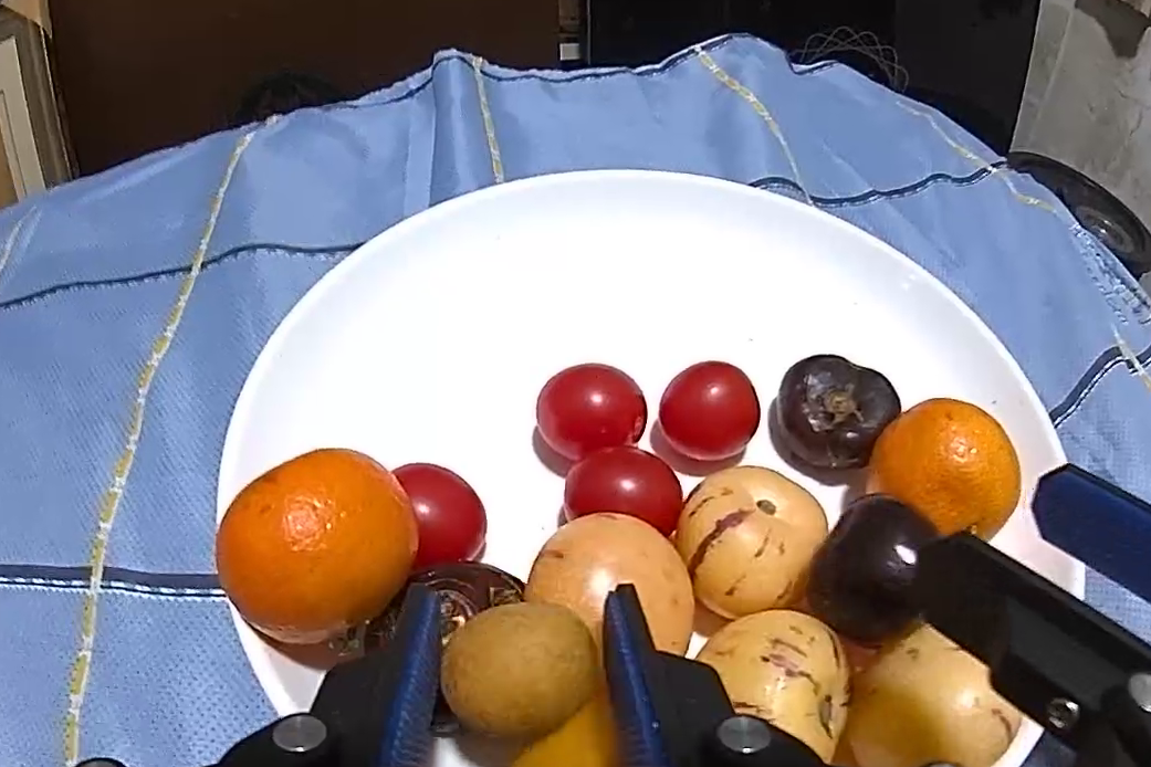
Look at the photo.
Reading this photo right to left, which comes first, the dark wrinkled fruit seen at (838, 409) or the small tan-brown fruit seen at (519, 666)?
the dark wrinkled fruit

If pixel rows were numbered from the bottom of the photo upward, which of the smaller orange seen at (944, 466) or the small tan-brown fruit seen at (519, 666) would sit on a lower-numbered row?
the small tan-brown fruit

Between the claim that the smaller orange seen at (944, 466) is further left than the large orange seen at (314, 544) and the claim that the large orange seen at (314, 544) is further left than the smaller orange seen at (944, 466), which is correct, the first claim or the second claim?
the second claim

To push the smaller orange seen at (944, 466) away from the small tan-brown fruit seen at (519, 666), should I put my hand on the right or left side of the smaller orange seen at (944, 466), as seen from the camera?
left

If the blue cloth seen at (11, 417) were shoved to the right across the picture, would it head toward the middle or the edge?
the middle

